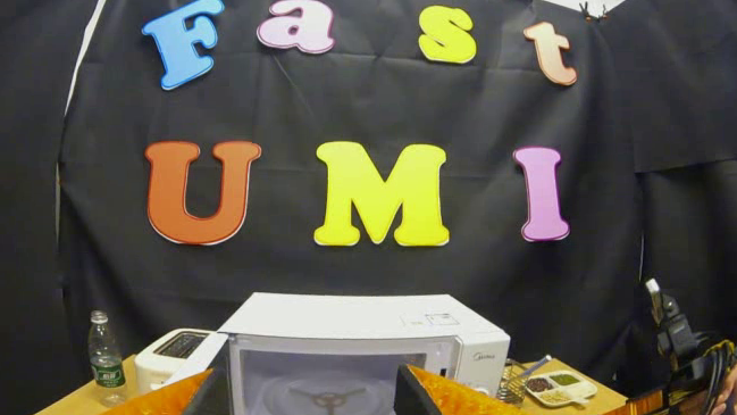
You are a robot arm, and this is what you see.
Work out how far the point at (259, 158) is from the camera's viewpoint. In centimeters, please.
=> 87.4 cm.
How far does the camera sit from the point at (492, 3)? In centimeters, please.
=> 102.6 cm.
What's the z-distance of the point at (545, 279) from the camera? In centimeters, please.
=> 92.8 cm, roughly.
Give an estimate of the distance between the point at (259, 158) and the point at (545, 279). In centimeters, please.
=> 86.3 cm
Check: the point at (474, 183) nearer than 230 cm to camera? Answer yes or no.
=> Yes
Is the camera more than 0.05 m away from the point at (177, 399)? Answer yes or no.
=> Yes
